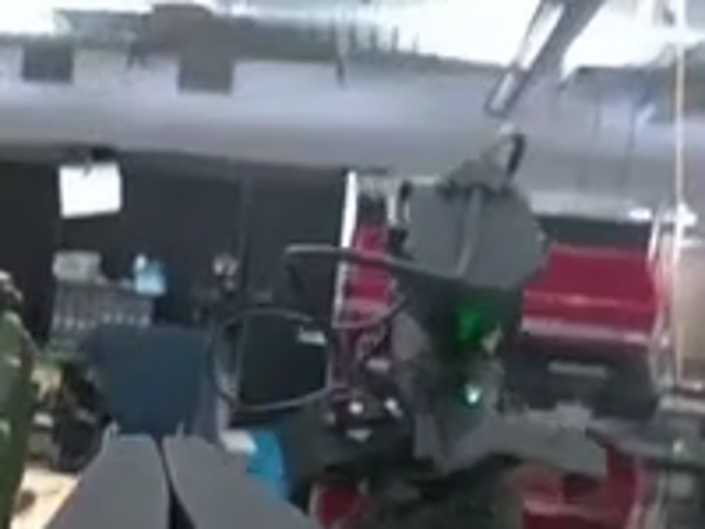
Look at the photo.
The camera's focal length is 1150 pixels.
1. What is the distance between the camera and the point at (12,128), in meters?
5.11 meters
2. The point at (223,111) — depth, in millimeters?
5208 millimeters
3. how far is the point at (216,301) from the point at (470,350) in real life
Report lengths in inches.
175 inches
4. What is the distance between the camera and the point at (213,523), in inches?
3 inches
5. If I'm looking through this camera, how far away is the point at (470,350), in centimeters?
60 centimeters
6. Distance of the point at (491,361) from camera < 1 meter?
Yep
